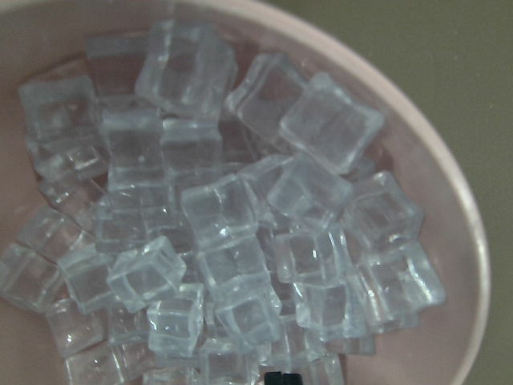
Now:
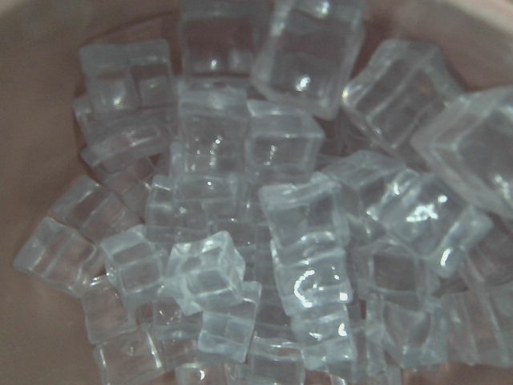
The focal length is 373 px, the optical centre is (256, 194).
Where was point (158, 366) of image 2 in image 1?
[122, 378]
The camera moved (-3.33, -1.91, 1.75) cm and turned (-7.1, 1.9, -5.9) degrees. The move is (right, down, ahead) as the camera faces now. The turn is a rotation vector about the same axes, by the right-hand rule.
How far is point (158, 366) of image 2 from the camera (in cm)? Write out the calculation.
Same point in image 1: (122, 378)
Lens distortion: small
Corrected for the turn = (122, 378) rotated by (7.1, -1.9, 5.9) degrees = (99, 311)
Parallax in x = 99 − 158 = -59 px
Pixels from centre = 99 − 256 = -157 px
Depth = (focal length × move right − pixels from centre × move ahead) ÷ parallax = (373 × (-3.33) − (-157) × 1.75) ÷ (-59) = (-1242.09 − (-274.75)) ÷ (-59) = -967.34 ÷ (-59) = 16.4 cm
